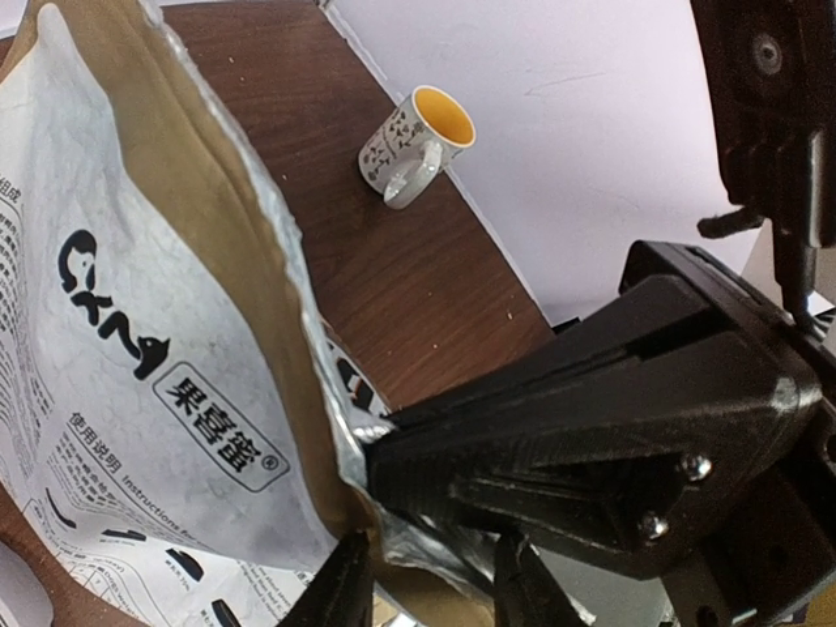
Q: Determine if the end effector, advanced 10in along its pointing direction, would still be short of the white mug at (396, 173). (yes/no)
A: Yes.
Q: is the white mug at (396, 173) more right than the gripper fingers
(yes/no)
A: No.
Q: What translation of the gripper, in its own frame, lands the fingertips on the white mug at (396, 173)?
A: Left 1.6in / up 1.9in / forward 16.9in.
